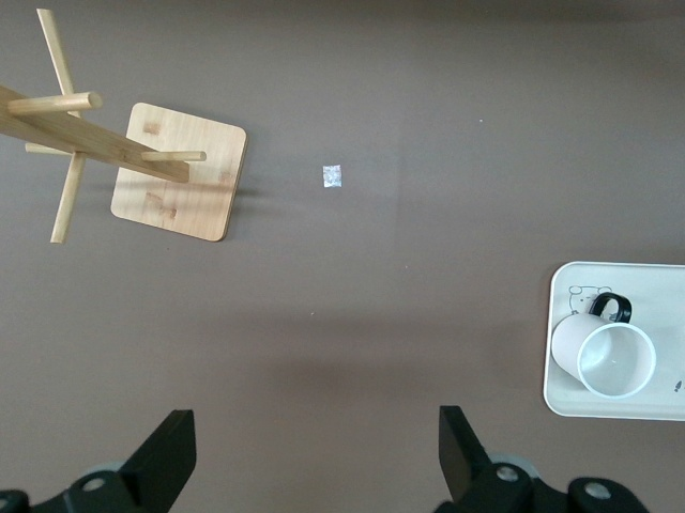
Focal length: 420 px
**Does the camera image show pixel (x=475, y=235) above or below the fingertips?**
above

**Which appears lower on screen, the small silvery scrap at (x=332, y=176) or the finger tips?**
the finger tips

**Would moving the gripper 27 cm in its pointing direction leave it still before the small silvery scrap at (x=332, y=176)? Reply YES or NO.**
YES

